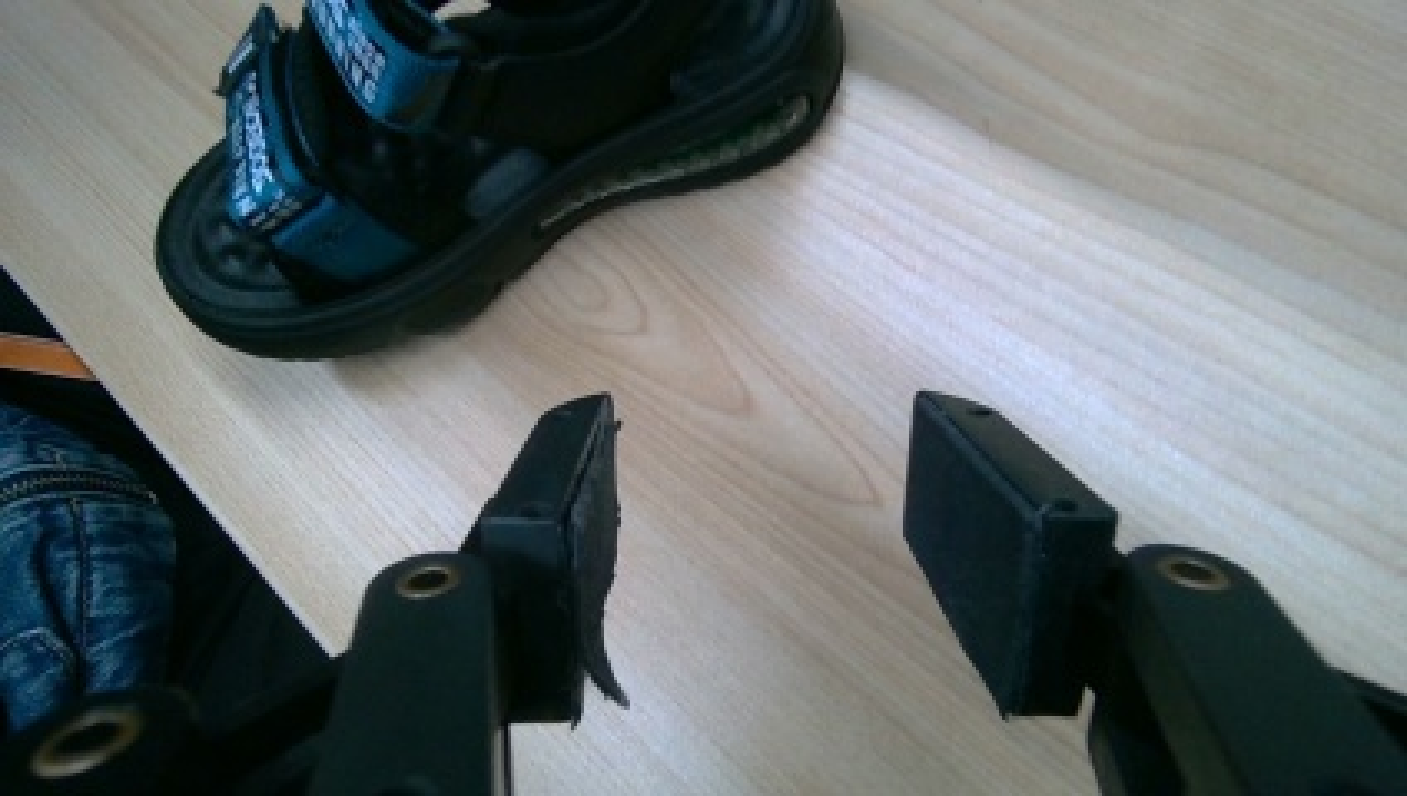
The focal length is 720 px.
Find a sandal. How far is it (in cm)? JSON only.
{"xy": [290, 230], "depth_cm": 16.1}
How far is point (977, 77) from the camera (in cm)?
20.2
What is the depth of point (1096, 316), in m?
0.177
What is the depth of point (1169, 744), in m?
0.056
